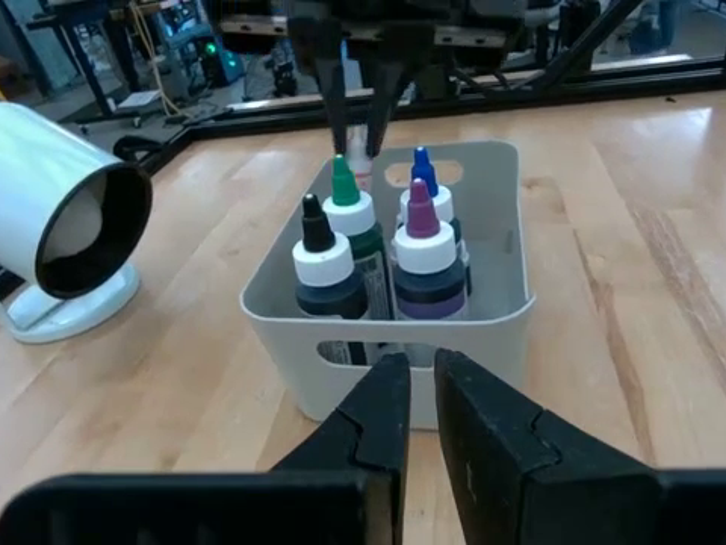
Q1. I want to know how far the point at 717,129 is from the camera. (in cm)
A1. 50.0 centimetres

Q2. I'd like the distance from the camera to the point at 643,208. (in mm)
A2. 404 millimetres

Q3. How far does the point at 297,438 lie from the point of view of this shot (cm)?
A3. 27.0 centimetres

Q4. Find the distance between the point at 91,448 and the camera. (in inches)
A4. 11.4 inches

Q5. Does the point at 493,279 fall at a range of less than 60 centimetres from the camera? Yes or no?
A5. yes

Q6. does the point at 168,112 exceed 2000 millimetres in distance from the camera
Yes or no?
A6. yes

